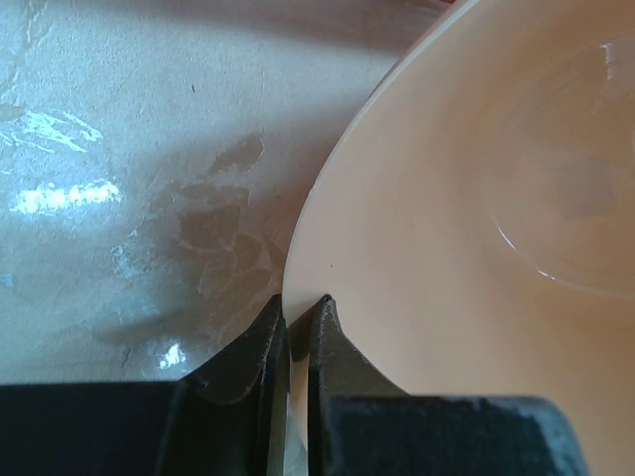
Report the point-to-point distance between the surface at 155,324 and the surface at 188,120. Give it in millimetres. No need to be exact. Spell it out. ninety-one millimetres
Where along the depth axis is the surface at 258,28, counting from the camera, in millimetres? No need to be exact. Spell it out. two hundred three millimetres
Figure out the depth difference between the surface at 155,324 and the closer surface at 29,335
Give it in millimetres. No need to be exact. Spell it out. twenty-six millimetres
What distance separates the surface at 137,62 from the camera, in millimetres? No need to be exact. Spell it out. one hundred sixty-nine millimetres
is the surface at 618,298 further away than 300 millimetres from cam no
Kindly provide the distance between the surface at 411,312 and the surface at 258,28. Give it in millimetres. No need to be exact. Spell it out. one hundred fifty-eight millimetres
What's the depth of the surface at 188,120 in this frame, in millimetres? No need to be exact. Spell it out. one hundred eighty-one millimetres
What's the length of the vector from the surface at 137,62 to the surface at 618,298, in millimetres? No need to be exact. Spell it out. two hundred twenty-nine millimetres
